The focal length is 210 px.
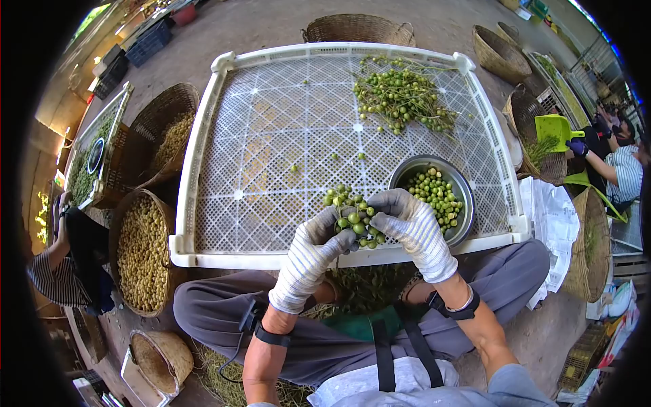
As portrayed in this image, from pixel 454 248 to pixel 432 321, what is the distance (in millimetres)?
182

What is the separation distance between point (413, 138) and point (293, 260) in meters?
0.379

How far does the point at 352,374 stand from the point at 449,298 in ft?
0.762

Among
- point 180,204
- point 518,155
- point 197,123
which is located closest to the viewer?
point 180,204

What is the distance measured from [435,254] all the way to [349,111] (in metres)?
0.373

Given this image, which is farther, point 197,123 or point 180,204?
point 197,123

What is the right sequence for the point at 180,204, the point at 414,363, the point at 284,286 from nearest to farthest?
the point at 284,286 → the point at 414,363 → the point at 180,204

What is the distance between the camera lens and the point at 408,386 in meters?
0.262

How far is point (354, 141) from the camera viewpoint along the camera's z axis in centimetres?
43.8

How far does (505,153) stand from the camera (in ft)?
1.322

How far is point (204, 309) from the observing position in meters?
0.273

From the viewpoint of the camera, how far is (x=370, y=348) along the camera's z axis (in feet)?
1.192

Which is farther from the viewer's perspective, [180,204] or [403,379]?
[180,204]

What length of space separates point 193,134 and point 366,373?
64.4cm

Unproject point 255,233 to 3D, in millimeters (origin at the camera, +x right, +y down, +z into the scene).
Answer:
(-162, 43, 386)

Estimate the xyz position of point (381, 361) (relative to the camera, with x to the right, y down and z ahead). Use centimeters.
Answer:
(8.3, 28.8, 32.2)

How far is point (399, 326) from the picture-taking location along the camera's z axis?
49.6cm

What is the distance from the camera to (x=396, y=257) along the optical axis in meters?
0.349

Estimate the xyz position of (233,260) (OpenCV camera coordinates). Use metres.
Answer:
(-0.190, 0.088, 0.335)

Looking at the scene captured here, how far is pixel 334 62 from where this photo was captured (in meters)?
0.482

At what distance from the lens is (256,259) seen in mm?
336

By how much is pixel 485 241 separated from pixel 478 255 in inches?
17.42

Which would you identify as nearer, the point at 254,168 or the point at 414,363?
the point at 414,363
